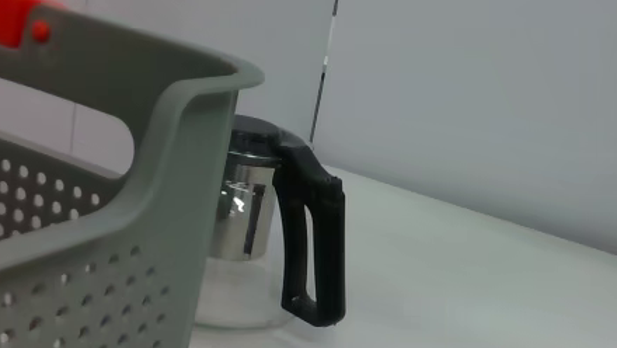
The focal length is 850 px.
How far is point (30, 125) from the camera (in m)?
0.561
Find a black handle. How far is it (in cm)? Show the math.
Pixel: (304, 185)
Edges: (306, 145), (318, 325)
Apparent span = √((318 − 306)² + (325 − 145)²) = 180 px
Actual span ≈ 10.9 cm
Depth = focal length × actual span / apparent span = 850 × 10.9 / 180 = 51.5 cm
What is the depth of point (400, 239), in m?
0.766
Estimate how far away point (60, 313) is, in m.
0.242
